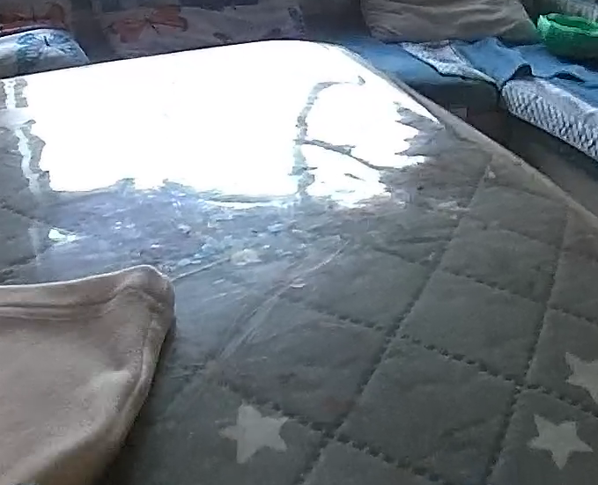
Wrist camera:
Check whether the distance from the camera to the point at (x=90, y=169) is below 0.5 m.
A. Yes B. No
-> A
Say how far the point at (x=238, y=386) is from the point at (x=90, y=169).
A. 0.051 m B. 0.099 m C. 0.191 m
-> C
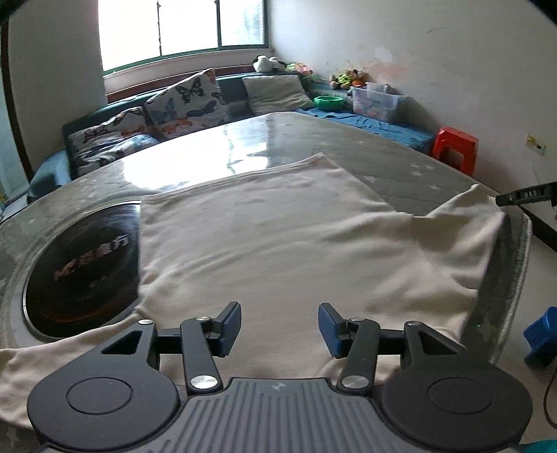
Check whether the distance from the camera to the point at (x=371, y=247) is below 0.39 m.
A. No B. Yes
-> B
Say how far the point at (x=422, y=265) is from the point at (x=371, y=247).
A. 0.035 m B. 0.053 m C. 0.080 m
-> B
